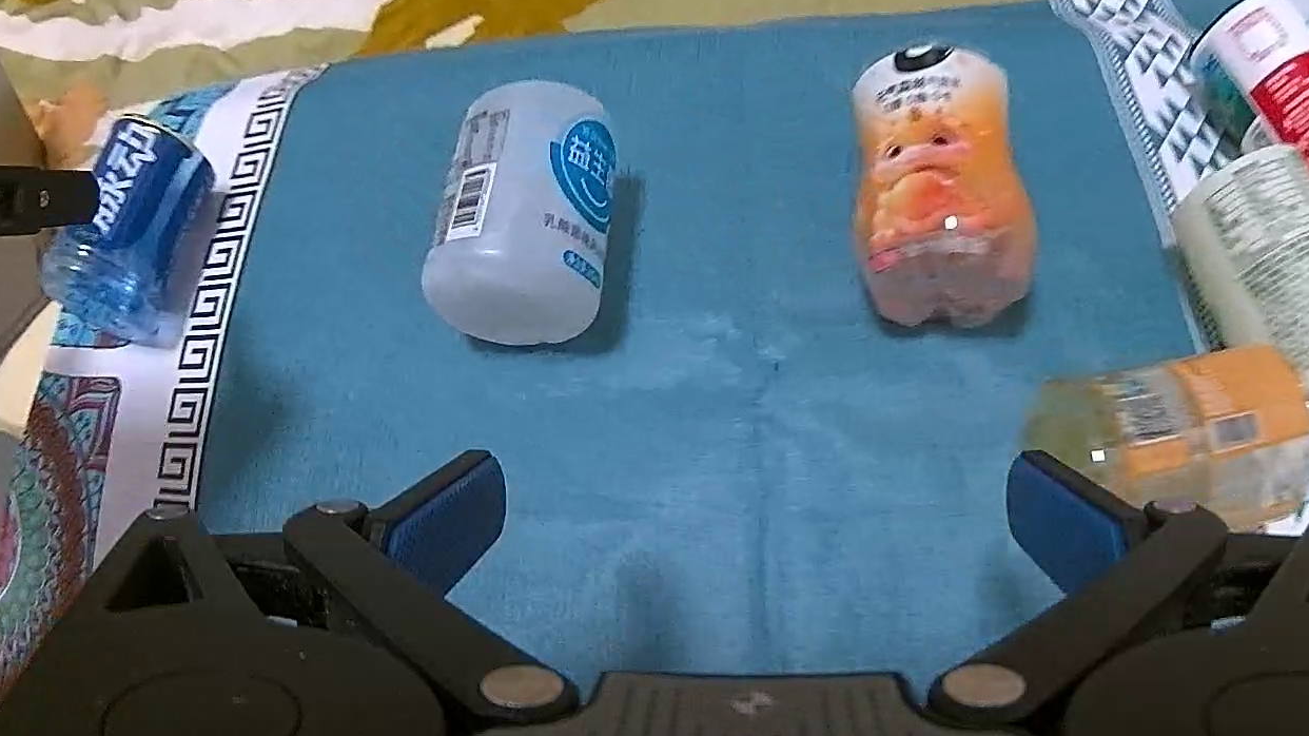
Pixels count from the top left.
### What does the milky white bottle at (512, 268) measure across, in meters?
0.054 m

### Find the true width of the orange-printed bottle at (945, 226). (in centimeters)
5.0 cm

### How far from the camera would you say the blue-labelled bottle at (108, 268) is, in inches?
9.5 in

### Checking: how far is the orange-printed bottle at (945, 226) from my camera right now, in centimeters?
22.0 cm

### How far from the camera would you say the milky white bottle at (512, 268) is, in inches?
8.9 in

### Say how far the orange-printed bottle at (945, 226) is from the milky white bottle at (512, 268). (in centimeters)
12.6 cm

